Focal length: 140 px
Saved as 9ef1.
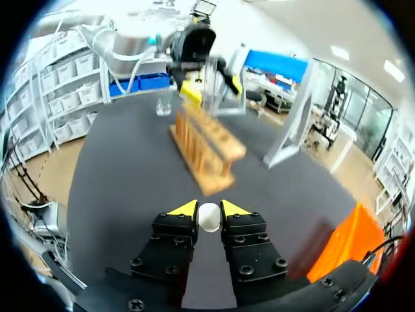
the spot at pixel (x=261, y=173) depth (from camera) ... 300 mm
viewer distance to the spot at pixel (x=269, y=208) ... 229 mm
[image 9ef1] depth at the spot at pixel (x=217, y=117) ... 504 mm
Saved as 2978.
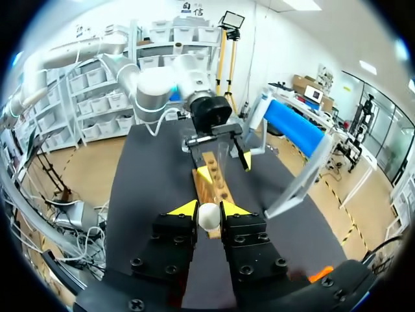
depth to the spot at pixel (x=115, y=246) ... 233 mm
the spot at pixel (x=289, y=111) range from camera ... 314 mm
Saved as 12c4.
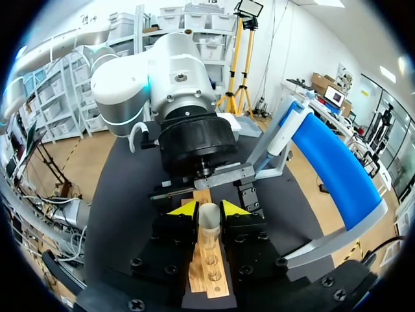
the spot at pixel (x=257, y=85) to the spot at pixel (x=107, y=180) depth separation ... 1855 mm
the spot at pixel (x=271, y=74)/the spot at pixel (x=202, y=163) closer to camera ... the spot at pixel (x=202, y=163)
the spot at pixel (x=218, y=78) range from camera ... 2039 mm
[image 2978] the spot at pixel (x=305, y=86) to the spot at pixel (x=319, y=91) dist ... 1183 mm
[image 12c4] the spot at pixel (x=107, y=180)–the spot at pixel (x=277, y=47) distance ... 2855 mm
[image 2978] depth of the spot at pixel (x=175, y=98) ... 1715 mm
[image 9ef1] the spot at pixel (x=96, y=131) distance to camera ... 355 mm
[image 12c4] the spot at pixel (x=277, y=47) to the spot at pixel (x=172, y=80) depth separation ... 1558 mm
